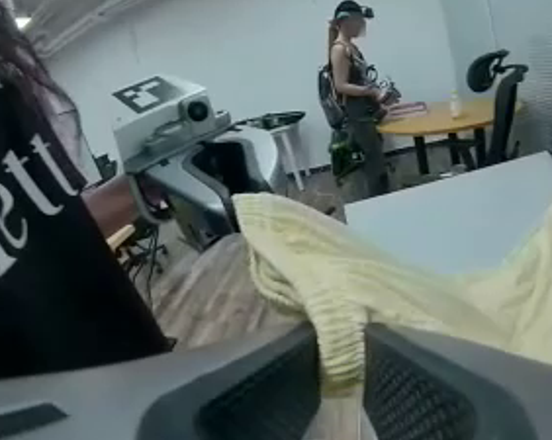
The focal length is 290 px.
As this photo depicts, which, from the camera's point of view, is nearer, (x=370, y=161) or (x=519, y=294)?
(x=519, y=294)

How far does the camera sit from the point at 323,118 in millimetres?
3214

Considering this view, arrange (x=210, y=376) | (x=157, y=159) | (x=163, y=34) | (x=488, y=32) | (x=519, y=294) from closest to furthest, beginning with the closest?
(x=210, y=376)
(x=157, y=159)
(x=519, y=294)
(x=488, y=32)
(x=163, y=34)

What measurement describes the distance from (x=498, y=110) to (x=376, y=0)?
2.52 meters

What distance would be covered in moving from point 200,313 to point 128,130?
74.54 inches

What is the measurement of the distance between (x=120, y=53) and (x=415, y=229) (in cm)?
445.8

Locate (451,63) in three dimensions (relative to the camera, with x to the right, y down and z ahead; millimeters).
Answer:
(1845, -1684, 2529)

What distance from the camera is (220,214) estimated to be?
170 millimetres

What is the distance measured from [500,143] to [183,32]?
3693 mm

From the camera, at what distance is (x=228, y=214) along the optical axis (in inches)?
6.65

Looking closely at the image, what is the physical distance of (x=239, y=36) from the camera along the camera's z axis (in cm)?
307.2

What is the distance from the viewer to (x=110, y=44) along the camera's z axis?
3573 mm

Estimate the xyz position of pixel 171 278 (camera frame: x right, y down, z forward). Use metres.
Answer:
(-0.858, 0.483, 2.477)

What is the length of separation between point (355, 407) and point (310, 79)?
3.06 meters

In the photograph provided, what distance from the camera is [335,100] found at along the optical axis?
1.86 m

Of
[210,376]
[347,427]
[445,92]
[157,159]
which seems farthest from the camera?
[445,92]

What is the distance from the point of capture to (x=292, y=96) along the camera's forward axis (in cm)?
321.1

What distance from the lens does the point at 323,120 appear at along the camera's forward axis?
3226 mm

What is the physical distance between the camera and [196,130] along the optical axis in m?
0.24

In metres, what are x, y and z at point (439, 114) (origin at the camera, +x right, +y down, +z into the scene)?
(1.009, -0.654, 1.580)

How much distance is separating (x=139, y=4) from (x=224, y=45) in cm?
138.2

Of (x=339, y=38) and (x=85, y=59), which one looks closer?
(x=339, y=38)

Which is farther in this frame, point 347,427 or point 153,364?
point 347,427
